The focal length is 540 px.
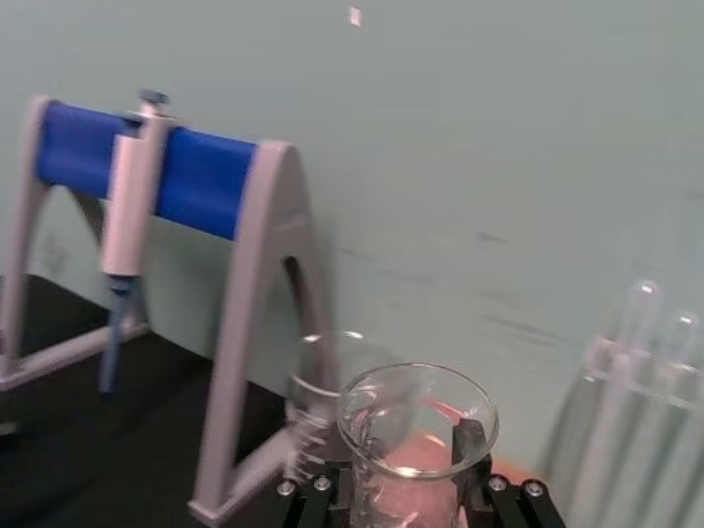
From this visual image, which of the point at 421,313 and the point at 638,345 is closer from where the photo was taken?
the point at 638,345

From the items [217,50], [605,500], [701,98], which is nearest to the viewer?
[701,98]

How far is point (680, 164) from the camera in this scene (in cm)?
29.9

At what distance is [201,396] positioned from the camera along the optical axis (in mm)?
543

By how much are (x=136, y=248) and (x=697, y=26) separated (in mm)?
388

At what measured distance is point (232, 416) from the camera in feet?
1.24

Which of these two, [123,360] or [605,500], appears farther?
[123,360]

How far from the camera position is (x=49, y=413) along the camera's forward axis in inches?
19.64

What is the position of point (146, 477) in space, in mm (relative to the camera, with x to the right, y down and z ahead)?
(-165, 173, 434)

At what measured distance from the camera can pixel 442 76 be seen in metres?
0.37

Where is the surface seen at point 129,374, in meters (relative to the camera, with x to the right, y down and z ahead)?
(-0.234, 0.116, 0.570)

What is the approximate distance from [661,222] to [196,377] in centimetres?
46.2

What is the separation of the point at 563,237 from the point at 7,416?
500mm

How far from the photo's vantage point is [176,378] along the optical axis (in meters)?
0.57

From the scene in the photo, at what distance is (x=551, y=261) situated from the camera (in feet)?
1.18

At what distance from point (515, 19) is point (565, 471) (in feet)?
1.05

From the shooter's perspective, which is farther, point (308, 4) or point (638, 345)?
point (308, 4)

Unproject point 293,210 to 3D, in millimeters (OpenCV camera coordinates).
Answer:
(-41, -37, 376)

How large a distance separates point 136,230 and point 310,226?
129 mm

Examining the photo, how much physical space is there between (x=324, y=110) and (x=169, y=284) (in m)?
0.30

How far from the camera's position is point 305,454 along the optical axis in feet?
1.29

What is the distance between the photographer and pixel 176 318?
62.9 centimetres

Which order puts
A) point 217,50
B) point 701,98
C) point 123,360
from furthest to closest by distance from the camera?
point 123,360
point 217,50
point 701,98
